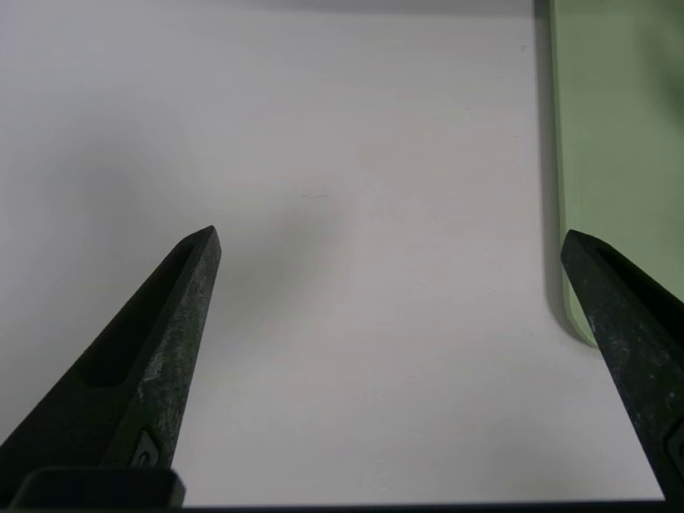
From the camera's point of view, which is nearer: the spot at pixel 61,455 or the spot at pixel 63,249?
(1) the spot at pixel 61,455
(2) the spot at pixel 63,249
1

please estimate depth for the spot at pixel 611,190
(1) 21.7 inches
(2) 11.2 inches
2

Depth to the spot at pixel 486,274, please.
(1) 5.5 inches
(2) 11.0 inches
2

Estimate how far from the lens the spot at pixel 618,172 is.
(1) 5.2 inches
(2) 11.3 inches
2

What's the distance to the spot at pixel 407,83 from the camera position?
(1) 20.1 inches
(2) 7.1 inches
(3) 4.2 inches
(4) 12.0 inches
4

